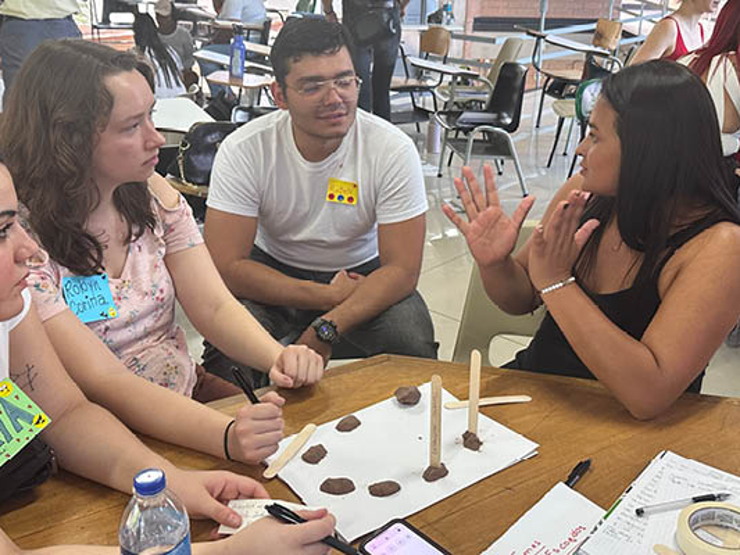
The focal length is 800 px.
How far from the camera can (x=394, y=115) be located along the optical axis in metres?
7.22

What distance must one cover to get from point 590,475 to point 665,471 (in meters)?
0.12

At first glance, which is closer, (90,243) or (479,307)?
(90,243)

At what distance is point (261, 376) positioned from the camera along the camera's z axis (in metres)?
2.10

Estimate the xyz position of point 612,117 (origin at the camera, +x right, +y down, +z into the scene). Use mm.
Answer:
(486, -321, 1588)

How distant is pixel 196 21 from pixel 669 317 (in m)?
6.16

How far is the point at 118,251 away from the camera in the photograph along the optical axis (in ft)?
5.59

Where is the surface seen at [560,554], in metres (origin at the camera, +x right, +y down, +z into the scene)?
(0.25, 0.37, 1.06)

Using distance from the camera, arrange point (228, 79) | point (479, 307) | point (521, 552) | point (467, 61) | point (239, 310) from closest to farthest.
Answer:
point (521, 552) < point (239, 310) < point (479, 307) < point (228, 79) < point (467, 61)

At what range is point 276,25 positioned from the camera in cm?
799

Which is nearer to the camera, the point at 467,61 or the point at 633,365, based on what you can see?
the point at 633,365

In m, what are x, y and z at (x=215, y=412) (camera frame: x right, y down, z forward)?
(-0.26, 0.23, 1.35)

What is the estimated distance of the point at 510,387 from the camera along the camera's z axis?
1.48 m

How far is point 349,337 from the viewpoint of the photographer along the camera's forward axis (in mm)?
2346

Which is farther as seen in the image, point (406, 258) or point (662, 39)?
point (662, 39)

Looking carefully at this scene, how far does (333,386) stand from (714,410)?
690 millimetres

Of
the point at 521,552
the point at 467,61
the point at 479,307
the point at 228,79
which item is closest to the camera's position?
the point at 521,552

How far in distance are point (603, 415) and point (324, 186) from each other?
48.3 inches

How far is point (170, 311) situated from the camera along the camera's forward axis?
1.80 meters

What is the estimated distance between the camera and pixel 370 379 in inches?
59.8

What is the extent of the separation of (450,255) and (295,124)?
79.8 inches

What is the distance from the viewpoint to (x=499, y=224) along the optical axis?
171cm

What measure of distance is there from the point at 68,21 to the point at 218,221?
303 centimetres
